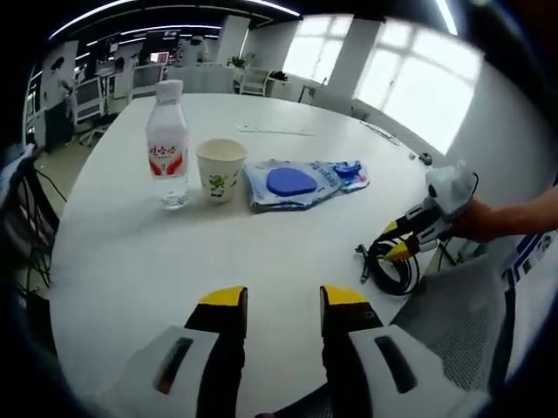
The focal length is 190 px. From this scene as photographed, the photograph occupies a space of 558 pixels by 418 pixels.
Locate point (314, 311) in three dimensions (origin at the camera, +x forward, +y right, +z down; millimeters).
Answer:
(193, 35, 123)

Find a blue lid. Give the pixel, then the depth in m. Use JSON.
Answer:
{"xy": [292, 183], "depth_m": 0.348}

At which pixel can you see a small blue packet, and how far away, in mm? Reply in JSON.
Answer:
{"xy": [349, 171], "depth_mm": 442}

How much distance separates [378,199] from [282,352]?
0.417 meters

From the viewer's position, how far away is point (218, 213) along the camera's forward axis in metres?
0.259

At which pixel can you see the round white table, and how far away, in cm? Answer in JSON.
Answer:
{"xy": [173, 262], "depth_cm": 18.4}

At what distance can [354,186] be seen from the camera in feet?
1.399

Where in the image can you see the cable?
(391, 266)

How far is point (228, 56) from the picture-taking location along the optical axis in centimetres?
357.3

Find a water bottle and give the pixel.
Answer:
(167, 143)

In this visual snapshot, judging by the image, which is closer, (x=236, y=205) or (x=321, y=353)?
(x=321, y=353)

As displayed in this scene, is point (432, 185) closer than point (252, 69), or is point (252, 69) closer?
point (432, 185)

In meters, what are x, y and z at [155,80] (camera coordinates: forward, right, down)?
(1.436, -1.600, -1.583)

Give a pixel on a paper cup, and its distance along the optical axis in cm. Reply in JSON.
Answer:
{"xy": [219, 171], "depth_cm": 22.9}

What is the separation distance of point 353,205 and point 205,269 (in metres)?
0.312

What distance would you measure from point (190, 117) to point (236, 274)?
55.1cm

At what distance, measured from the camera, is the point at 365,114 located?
7.916ft

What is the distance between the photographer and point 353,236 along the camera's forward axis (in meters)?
0.307

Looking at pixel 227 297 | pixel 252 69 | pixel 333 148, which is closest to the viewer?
pixel 227 297

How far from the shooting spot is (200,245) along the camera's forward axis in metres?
0.214

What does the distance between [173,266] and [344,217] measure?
0.297 meters

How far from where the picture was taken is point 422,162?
127.3cm

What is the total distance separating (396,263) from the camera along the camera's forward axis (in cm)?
28.0
